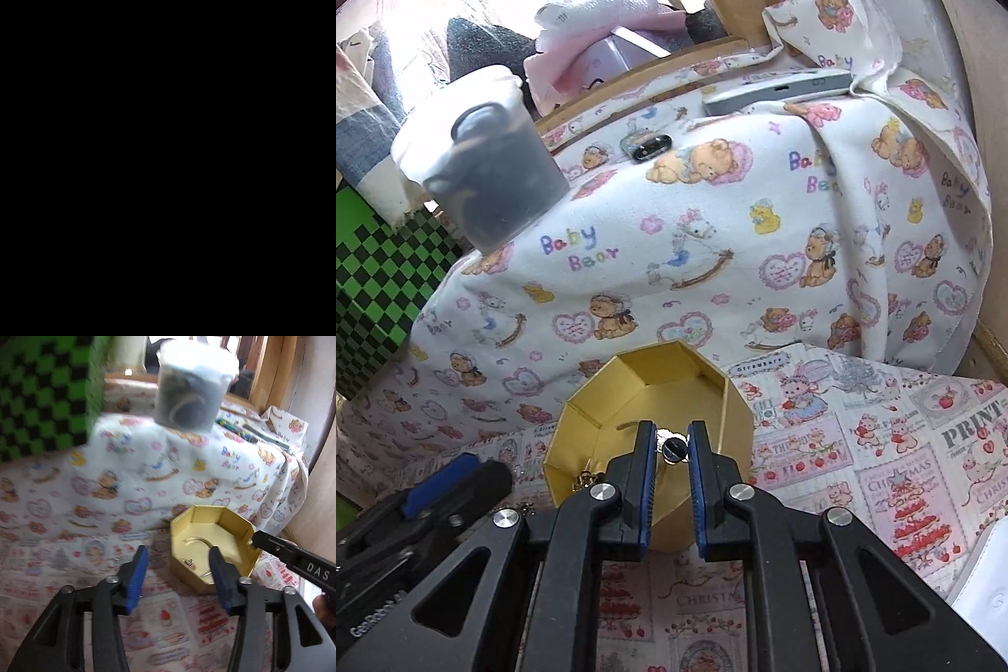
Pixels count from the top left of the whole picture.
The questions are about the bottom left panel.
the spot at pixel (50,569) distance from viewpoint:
15.3 centimetres
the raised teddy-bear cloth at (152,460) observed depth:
16.0 centimetres
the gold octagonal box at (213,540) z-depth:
23.1 centimetres
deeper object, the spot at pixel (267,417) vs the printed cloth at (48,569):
The spot at pixel (267,417)
